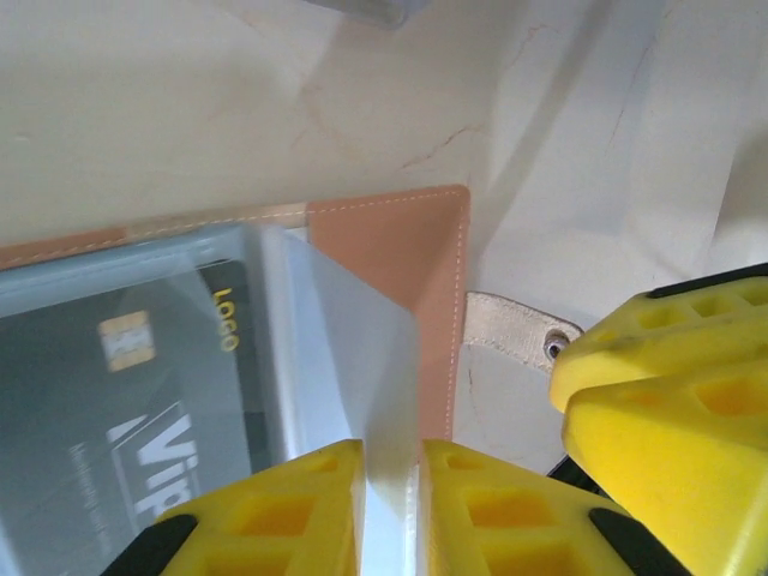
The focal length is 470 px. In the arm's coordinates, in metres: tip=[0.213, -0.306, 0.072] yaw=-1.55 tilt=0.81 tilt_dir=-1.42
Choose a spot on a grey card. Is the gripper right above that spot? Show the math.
Grey card: pixel (132, 396)
Spot straight below the gripper: (387, 459)
Offset right in the image ≈ -0.033 m
Offset up in the image ≈ 0.012 m
Image right, in the arm's axes = (cos(yaw), sin(yaw)) = (cos(-1.55), sin(-1.55)) = (0.021, -1.000)
Image up, in the arm's axes = (-sin(yaw), cos(yaw)) = (1.000, 0.021)
Move = offset right · image right + offset up · image up = -0.033 · (0.021, -1.000) + 0.012 · (1.000, 0.021) = (0.011, 0.033) m
Target = tip + move = (0.213, -0.306) + (0.011, 0.033) = (0.224, -0.273) m
Length of the move = √(0.011² + 0.033²) = 0.035 m
Lined up (within 0.02 m)? 0.035 ≥ 0.02, so no
